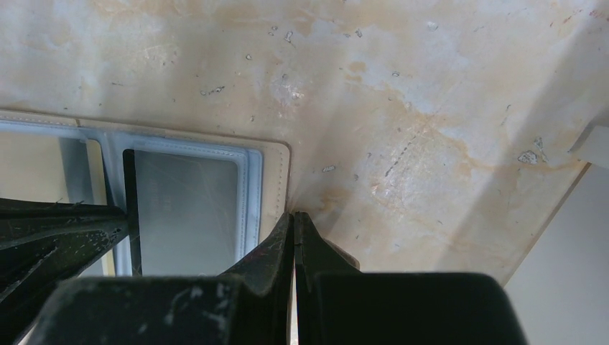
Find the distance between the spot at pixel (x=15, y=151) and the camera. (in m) ~0.154m.
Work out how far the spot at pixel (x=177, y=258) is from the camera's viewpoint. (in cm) ~16.2cm.
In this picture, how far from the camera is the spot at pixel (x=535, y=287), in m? ~0.150m.
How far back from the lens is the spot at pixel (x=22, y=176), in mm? ~158mm.
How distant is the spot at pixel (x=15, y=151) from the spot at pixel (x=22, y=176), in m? ~0.013m.
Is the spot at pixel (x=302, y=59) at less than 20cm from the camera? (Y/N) Y.
